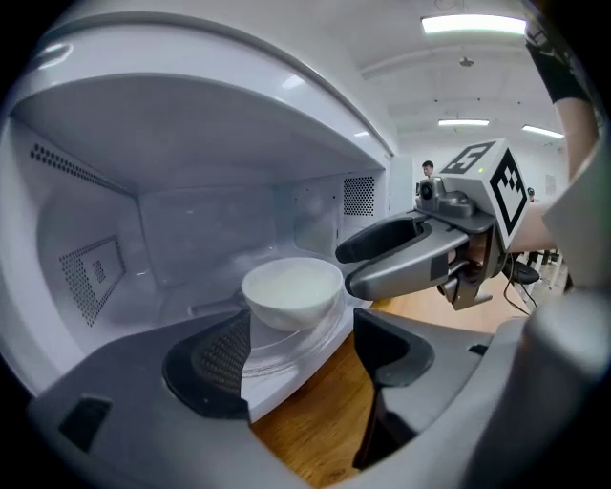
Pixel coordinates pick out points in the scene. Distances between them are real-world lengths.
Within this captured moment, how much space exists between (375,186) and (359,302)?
159mm

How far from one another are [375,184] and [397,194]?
4.6cm

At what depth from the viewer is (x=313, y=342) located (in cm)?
12.3

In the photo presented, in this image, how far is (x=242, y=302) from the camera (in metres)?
0.18

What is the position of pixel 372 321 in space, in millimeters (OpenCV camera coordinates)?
(35, 40, 65)

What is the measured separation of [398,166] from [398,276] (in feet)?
0.61

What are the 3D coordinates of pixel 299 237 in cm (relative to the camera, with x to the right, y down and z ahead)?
(-1.1, -1.4, 30.7)

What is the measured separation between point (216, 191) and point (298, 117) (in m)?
0.26

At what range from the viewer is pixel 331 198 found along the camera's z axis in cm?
23.0

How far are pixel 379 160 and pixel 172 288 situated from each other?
36.0cm

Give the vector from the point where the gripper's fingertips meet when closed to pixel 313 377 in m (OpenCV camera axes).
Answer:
(0.002, 0.092, 0.013)

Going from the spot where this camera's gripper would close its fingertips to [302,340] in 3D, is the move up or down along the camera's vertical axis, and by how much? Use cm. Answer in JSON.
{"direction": "down", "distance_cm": 4.1}

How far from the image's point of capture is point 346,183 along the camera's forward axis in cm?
20.7

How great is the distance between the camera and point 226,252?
11.83 inches

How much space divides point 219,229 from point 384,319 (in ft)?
1.03

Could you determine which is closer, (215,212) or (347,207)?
(347,207)

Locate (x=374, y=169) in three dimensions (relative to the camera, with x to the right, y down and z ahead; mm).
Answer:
(94, -100, 170)

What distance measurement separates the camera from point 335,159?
5.63 inches

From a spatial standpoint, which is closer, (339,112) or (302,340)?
(339,112)

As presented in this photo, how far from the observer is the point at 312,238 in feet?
0.92

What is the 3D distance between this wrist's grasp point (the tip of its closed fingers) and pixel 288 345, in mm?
49

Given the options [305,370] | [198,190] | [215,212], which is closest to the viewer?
[305,370]

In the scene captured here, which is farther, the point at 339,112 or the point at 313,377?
the point at 313,377

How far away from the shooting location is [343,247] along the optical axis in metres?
0.16

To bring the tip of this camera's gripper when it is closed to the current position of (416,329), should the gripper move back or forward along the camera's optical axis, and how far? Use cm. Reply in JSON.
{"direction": "back", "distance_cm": 6.4}

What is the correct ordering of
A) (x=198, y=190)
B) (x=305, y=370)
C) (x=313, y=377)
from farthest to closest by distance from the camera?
(x=198, y=190)
(x=313, y=377)
(x=305, y=370)

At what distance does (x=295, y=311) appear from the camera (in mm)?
95
